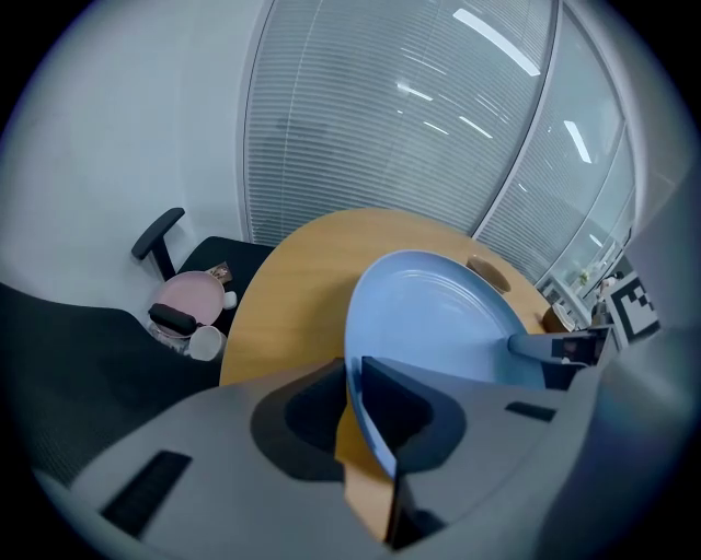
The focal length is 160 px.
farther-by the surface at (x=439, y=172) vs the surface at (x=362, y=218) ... 4.5 inches
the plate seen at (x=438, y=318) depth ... 6.5 inches
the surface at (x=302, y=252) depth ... 10.2 inches
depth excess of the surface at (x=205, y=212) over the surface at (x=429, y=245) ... 6.4 inches
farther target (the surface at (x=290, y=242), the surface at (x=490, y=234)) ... the surface at (x=490, y=234)
